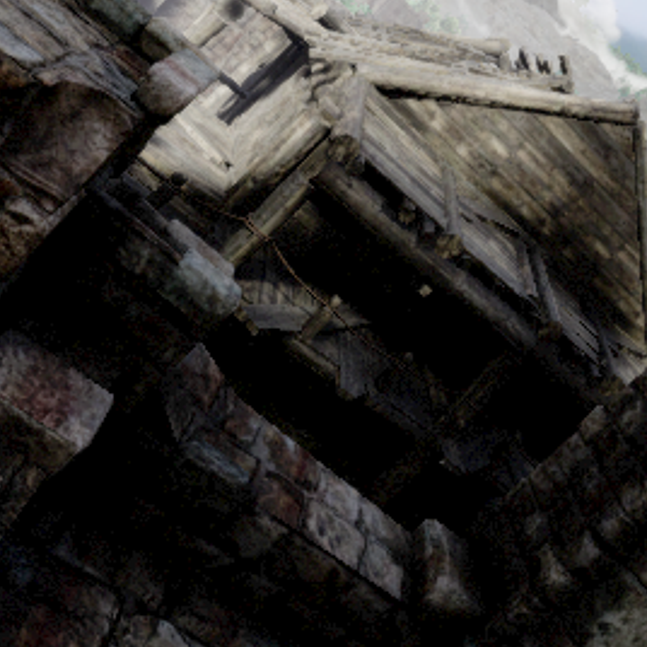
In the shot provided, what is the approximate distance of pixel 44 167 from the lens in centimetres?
419

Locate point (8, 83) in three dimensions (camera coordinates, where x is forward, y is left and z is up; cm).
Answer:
(389, 148, 118)

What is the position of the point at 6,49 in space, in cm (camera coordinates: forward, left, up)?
(383, 148, 133)

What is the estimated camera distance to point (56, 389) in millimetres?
4815

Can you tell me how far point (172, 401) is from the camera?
6.05 meters

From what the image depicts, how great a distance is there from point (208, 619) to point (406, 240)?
6.54 m

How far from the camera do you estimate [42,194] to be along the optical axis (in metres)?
4.15

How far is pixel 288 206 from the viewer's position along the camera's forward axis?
10987 mm

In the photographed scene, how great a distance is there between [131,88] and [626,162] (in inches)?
441

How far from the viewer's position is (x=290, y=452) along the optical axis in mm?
6754

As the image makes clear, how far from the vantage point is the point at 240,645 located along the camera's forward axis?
20.6 feet

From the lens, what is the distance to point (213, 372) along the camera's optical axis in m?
6.54

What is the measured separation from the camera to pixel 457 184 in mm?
13280

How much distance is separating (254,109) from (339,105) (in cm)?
595

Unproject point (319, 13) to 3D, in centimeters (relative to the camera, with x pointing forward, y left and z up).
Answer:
(1628, 0, 676)

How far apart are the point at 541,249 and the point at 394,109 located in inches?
153
